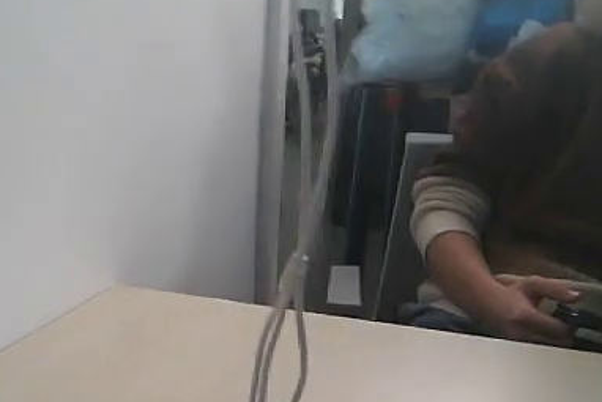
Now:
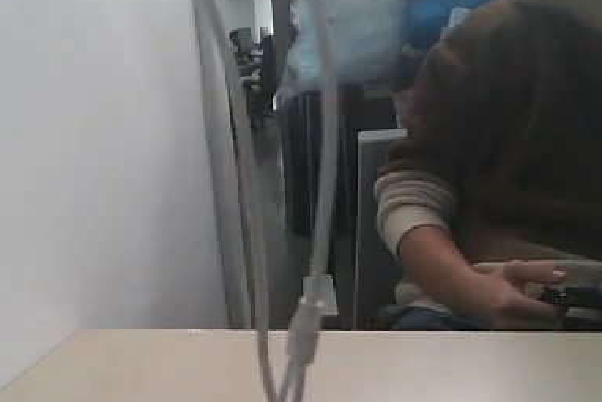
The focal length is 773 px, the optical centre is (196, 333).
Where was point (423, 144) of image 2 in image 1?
[466, 153]
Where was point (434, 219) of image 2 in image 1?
[465, 227]
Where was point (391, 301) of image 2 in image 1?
[413, 300]
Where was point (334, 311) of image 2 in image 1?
[357, 300]
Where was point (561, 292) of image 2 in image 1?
[574, 311]
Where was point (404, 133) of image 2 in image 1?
[450, 139]
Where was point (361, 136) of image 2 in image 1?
[409, 137]
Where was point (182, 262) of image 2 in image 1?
[218, 235]
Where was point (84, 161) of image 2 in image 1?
[141, 127]
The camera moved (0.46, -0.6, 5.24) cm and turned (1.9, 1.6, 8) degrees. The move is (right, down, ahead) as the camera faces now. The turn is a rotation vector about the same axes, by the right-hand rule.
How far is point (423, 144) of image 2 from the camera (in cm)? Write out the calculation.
Same point in image 1: (466, 153)
Lens distortion: small
With the camera's turn undone = (466, 153) rotated by (-1.9, -1.6, -8) degrees = (415, 148)
Shift in x = 415 - 423 = -8 px, too small to triangulate
Depth by eye ≈ 108.4 cm
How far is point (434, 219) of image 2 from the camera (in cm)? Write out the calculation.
Same point in image 1: (465, 227)
Lens distortion: small
With the camera's turn undone = (465, 227) rotated by (-1.9, -1.6, -8) degrees = (425, 219)
Shift in x = 425 - 434 = -9 px, too small to triangulate
Depth by eye ≈ 102.9 cm
